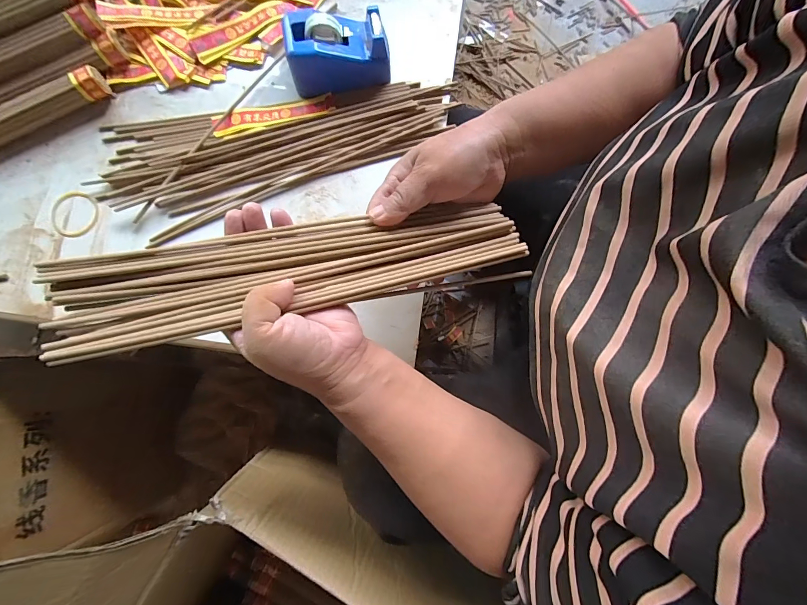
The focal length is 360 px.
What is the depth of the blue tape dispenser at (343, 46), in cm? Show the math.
Edge pixels: (284, 52), (389, 52)
True size ≈ 10.4 cm
Apparent size = 389 - 284 = 105 px
Depth = focal length · true size / apparent size = 360 · 10.4 / 105 = 35.7 cm
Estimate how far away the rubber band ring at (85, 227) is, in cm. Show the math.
Edge pixels: (50, 214), (99, 214)
True size ≈ 4.9 cm
Apparent size = 99 - 50 = 49 px
Depth = focal length · true size / apparent size = 360 · 4.9 / 49 = 36.0 cm
